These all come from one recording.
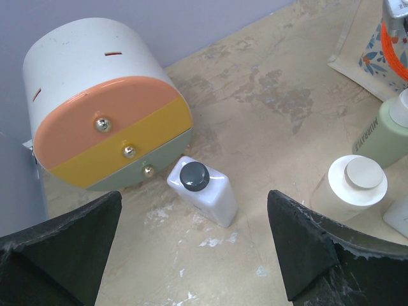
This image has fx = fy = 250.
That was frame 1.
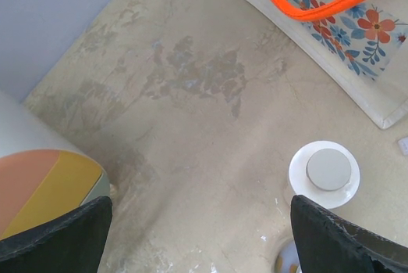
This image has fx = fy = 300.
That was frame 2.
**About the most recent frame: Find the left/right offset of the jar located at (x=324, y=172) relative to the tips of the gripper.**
10.8cm to the right

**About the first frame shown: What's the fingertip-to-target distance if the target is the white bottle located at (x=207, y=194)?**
16.0cm

